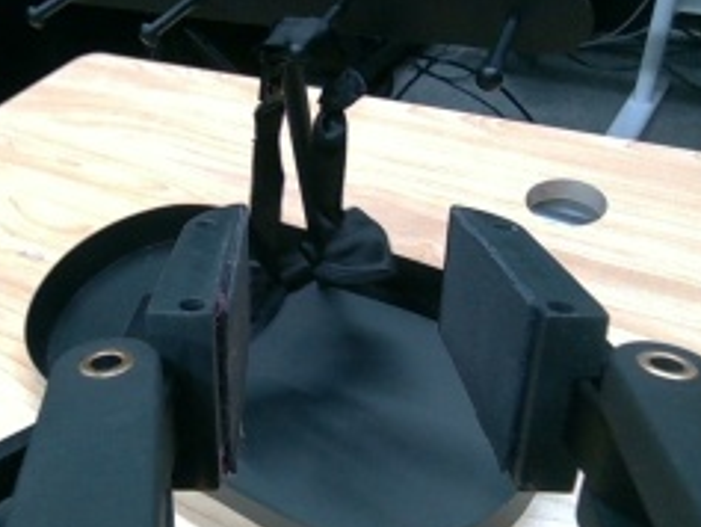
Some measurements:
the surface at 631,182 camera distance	43.9 centimeters
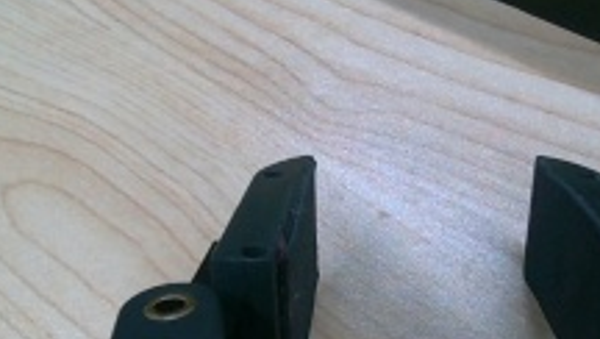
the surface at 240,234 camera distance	7.5 centimeters
